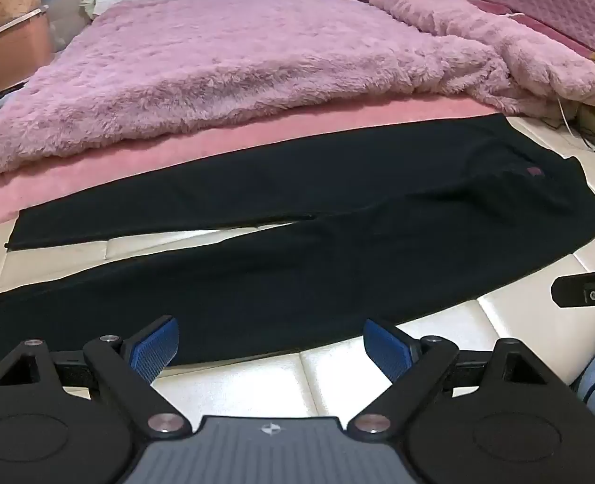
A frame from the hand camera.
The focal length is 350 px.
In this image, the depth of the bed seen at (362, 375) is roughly 30.1 cm.
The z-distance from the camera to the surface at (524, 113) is 63.7 cm.
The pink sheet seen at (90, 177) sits 50.7 cm from the camera.
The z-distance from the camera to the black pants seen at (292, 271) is 37.0 cm.
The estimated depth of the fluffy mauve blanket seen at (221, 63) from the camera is 54.7 cm.
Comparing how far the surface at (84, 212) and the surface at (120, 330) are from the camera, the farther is the surface at (84, 212).
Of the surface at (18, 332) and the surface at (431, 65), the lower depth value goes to the surface at (18, 332).
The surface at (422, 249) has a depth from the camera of 38.3 cm.
